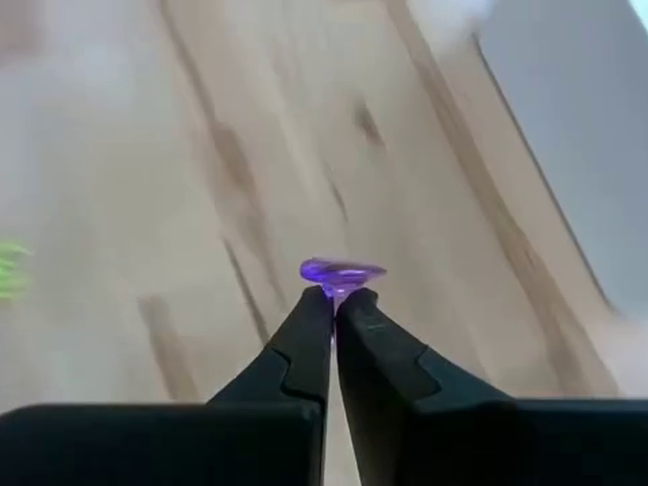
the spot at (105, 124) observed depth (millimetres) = 195
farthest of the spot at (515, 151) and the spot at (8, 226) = spot at (515, 151)
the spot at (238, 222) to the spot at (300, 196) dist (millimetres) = 31
